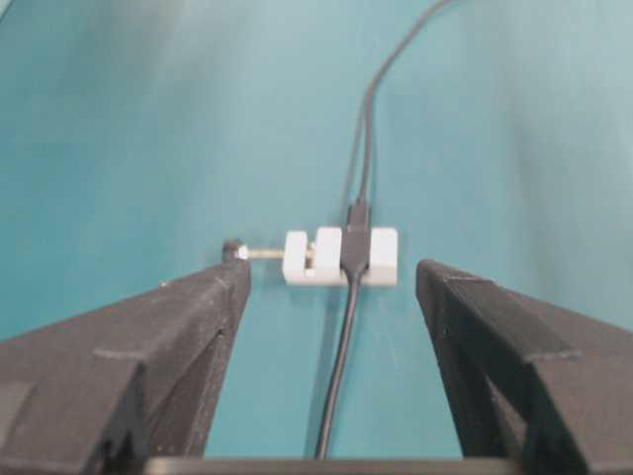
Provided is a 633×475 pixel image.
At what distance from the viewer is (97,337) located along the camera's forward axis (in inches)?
3.97

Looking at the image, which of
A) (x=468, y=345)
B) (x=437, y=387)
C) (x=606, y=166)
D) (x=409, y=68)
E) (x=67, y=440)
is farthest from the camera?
(x=409, y=68)

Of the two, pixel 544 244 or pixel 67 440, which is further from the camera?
pixel 544 244

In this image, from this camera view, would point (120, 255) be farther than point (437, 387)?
Yes

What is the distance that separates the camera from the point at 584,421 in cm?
8.6

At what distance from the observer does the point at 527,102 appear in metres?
0.448

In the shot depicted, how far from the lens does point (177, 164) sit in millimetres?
458

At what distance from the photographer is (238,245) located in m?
0.381

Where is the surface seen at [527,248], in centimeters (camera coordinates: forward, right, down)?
(37.4, 13.2, 0.8)

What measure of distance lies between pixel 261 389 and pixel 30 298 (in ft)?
0.548

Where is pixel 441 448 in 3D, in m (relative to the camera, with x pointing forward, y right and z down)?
(0.310, 0.067, 0.105)

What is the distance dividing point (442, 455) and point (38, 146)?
1.216ft

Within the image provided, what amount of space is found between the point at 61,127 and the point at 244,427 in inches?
11.69

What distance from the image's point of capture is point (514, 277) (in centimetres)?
36.3

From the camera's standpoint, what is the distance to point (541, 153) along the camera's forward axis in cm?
41.8

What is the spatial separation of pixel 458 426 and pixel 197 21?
50.8 cm

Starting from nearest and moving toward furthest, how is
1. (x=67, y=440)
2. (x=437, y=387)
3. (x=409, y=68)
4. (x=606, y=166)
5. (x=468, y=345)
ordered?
1. (x=67, y=440)
2. (x=468, y=345)
3. (x=437, y=387)
4. (x=606, y=166)
5. (x=409, y=68)

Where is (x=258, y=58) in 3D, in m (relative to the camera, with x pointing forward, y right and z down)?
(0.519, -0.039, -0.145)

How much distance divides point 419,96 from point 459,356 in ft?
1.182

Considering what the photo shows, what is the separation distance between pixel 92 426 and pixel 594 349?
7.3 centimetres

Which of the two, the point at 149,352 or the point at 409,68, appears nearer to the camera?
the point at 149,352

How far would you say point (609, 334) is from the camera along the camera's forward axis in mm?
101

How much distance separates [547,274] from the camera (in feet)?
1.187
